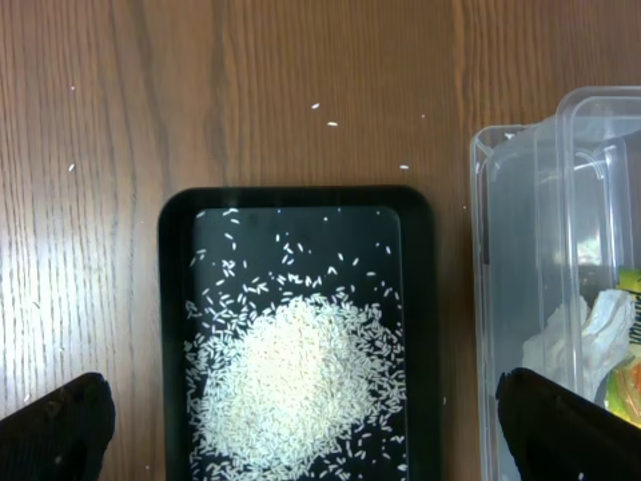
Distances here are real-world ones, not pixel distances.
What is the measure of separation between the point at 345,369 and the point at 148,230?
18.0 centimetres

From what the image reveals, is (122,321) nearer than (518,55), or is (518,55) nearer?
(122,321)

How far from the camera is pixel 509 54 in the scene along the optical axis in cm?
36.9

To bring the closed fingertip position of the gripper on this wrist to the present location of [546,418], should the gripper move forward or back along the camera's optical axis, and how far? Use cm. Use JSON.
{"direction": "back", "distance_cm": 1.9}

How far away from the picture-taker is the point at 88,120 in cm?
30.6

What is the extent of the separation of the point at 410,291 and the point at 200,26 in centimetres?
25.6

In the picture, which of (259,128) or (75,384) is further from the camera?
(259,128)

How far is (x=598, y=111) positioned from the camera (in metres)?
0.280

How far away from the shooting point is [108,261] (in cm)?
30.6

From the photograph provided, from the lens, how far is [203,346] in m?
0.314

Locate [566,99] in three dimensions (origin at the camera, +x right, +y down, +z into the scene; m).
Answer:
(0.146, -0.084, 0.262)

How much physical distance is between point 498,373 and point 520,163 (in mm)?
163

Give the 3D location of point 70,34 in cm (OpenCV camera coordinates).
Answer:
(-18.2, -15.0, 30.5)

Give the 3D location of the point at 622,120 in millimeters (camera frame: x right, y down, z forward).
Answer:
(210, -83, 309)

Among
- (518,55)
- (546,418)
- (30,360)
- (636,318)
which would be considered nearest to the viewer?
(546,418)

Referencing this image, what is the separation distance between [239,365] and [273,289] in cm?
6.1

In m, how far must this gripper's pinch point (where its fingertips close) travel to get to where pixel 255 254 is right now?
0.233

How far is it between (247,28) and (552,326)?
0.984 feet

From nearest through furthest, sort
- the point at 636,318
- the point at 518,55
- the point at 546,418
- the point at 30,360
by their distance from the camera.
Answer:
1. the point at 546,418
2. the point at 30,360
3. the point at 636,318
4. the point at 518,55

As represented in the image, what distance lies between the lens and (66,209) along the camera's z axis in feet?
0.989

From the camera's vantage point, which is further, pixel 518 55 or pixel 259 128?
pixel 518 55

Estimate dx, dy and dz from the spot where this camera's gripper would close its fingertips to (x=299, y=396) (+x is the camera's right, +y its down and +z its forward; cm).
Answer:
(-1.1, 8.2, 22.7)

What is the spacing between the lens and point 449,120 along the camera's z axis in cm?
35.7

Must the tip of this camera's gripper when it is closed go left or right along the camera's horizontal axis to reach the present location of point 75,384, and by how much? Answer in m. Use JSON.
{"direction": "left", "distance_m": 0.043}

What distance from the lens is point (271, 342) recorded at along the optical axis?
0.321 meters

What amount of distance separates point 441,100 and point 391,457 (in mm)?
286

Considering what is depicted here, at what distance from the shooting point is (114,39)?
0.310 metres
